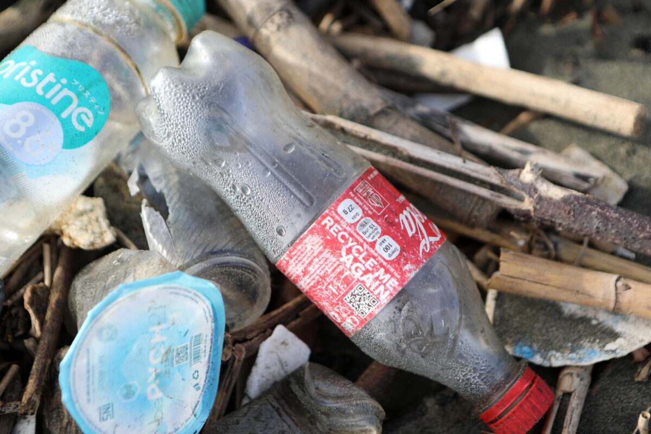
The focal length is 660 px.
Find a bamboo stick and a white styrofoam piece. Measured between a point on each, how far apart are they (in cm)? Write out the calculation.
Bamboo stick: pixel (501, 146), depth: about 26.8 cm
White styrofoam piece: pixel (478, 54), depth: about 30.3 cm
Offset across the image: about 4.6 cm
Depth offset = 30.3 - 26.8 = 3.5 cm
Total distance = sqrt(offset across the image^2 + depth offset^2) = sqrt(4.6^2 + 3.5^2) = 5.8 cm
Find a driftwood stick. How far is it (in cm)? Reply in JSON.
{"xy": [498, 82], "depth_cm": 28.2}
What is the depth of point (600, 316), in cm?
24.5
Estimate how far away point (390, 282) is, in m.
0.21
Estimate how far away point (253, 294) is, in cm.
24.6
